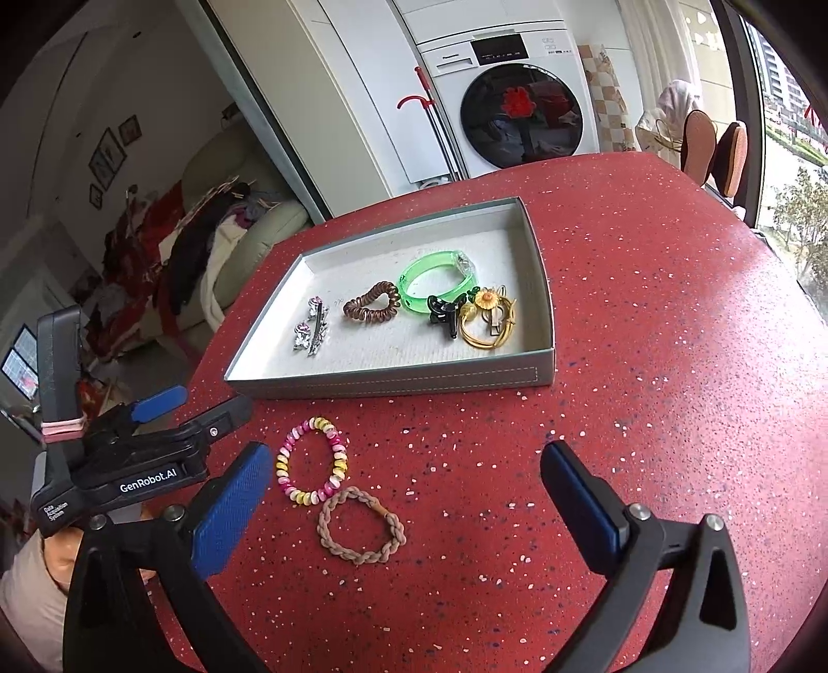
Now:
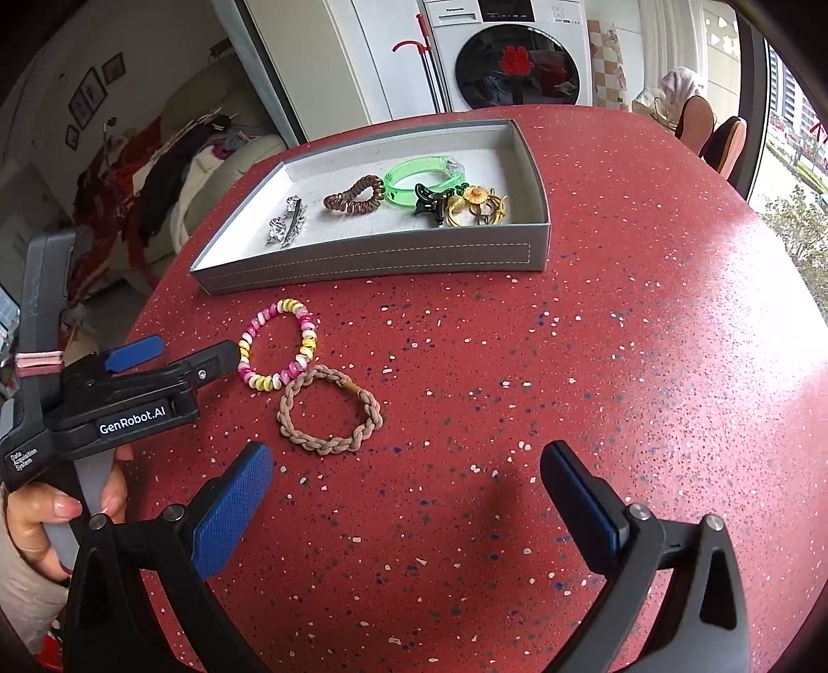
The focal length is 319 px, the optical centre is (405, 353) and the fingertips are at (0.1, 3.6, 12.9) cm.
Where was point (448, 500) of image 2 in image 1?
[460, 602]
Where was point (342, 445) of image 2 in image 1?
[373, 558]
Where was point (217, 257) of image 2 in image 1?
[248, 365]
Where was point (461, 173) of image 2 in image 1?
[472, 273]
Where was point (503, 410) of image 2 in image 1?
[508, 528]
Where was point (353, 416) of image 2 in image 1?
[382, 531]
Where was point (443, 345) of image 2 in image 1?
[458, 469]
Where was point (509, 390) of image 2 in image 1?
[514, 510]
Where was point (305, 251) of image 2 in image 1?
[329, 377]
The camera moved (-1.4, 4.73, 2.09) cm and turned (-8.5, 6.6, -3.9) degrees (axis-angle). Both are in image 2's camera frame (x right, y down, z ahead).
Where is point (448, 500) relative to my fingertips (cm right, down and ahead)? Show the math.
Match in image 1: (460, 602)
Lens distortion: too large to triangulate
Estimated depth: about 12.6 cm
Right of the camera: about 1.9 cm
Down from the camera: about 6.3 cm
From the fingertips = (right, down, depth) - fingertips = (1.9, 6.3, 12.6) - (0.1, 3.6, 12.9) = (1.8, 2.7, -0.3) cm
Between the fingers? no
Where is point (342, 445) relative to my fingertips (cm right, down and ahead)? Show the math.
Match in image 1: (373, 558)
Lens distortion: too large to triangulate
Estimated depth: about 14.4 cm
Right of the camera: about -3.0 cm
Down from the camera: about 4.3 cm
From the fingertips = (right, down, depth) - fingertips = (-3.0, 4.3, 14.4) - (0.1, 3.6, 12.9) = (-3.1, 0.7, 1.5) cm
Between the fingers? maybe
